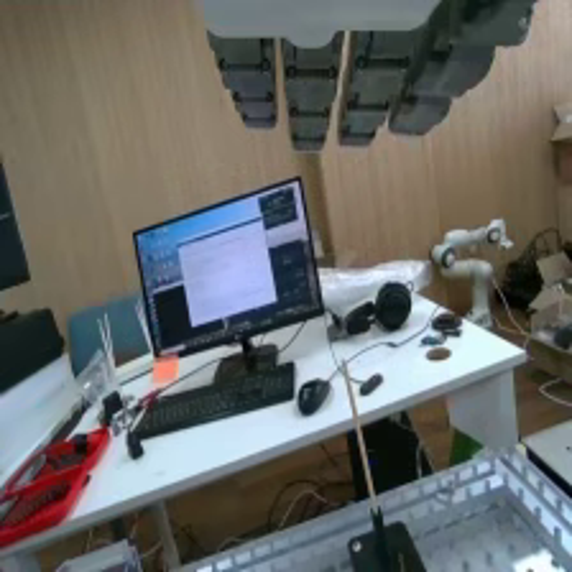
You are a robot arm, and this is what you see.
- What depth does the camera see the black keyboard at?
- 36.4in
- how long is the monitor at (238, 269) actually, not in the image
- 20.8in
